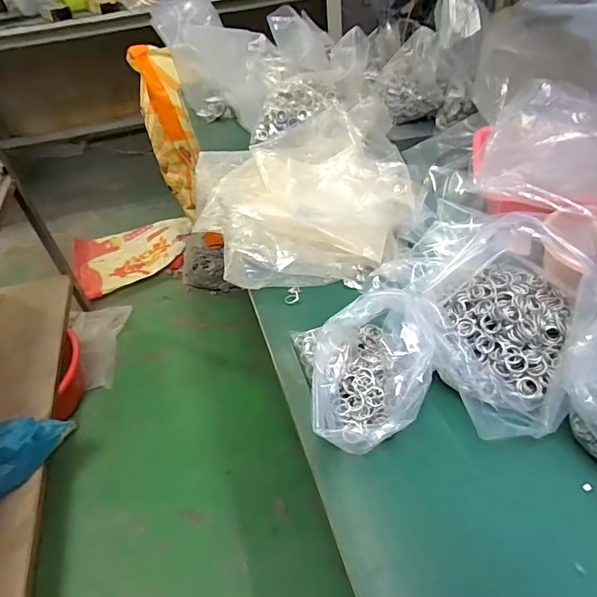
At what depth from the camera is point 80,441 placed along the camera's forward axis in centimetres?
134.2

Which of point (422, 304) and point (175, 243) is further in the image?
point (175, 243)

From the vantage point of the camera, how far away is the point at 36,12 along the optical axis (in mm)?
1994

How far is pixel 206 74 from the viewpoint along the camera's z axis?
1137mm

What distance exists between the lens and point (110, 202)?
259.7cm

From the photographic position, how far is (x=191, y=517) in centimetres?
114.7

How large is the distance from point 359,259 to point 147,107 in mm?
1140

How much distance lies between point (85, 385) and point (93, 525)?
0.448 meters

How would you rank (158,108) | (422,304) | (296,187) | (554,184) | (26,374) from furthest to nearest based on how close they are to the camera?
(158,108), (26,374), (296,187), (554,184), (422,304)

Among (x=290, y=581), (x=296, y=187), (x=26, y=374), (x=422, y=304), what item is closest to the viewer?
(x=422, y=304)

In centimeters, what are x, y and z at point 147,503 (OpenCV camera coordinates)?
(-39.2, 53.1, 119.1)

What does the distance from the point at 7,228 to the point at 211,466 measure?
1752 mm

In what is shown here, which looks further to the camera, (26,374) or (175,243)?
(175,243)

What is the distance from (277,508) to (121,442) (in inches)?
19.86

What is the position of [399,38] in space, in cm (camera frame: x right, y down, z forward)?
(24.3, -62.8, 111.4)

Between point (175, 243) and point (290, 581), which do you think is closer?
point (290, 581)

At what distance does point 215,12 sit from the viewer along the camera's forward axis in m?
1.106

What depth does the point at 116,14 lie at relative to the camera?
6.530 feet

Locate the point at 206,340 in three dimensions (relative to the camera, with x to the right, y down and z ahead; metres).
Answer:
(-0.300, 0.136, 1.509)

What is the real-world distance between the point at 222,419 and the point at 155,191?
5.716ft

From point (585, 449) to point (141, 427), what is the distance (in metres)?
1.194

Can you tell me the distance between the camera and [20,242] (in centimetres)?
215.5

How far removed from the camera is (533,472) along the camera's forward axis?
0.463 meters
